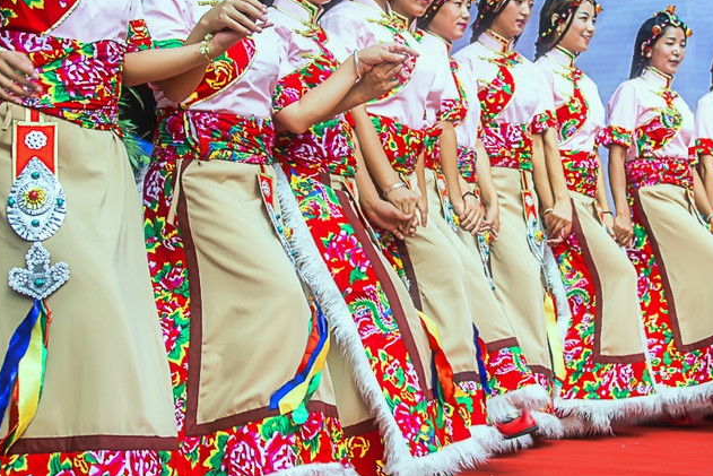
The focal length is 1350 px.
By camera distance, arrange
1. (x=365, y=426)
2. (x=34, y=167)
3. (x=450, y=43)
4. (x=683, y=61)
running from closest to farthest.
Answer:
(x=34, y=167) < (x=365, y=426) < (x=450, y=43) < (x=683, y=61)

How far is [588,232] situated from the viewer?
5.10m

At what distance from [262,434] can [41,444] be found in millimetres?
555

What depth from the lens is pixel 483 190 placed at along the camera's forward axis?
4.64 meters

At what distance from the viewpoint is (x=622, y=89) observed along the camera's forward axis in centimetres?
544

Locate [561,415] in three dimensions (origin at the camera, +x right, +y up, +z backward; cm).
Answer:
(74, -64, -488)

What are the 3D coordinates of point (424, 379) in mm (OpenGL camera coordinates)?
(164, -339, -3260)

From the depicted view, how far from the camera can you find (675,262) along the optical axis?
5.32 m

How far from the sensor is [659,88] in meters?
5.46

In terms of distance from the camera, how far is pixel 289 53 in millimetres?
3422

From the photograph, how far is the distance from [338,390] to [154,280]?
1.59ft

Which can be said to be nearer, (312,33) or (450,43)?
(312,33)

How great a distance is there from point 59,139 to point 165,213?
473 millimetres

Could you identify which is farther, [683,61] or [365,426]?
[683,61]

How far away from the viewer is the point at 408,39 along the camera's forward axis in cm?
395

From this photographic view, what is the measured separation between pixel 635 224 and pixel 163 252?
284 centimetres

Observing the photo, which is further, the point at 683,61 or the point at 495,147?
the point at 683,61

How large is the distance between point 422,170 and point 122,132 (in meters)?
1.33

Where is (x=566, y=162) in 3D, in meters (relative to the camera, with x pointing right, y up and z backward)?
(0.82, 0.29, -5.20)

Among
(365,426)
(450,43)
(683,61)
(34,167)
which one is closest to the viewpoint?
(34,167)

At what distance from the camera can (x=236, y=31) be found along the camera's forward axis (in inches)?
105

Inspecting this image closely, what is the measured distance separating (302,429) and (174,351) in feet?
1.07

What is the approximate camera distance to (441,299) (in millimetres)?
3781
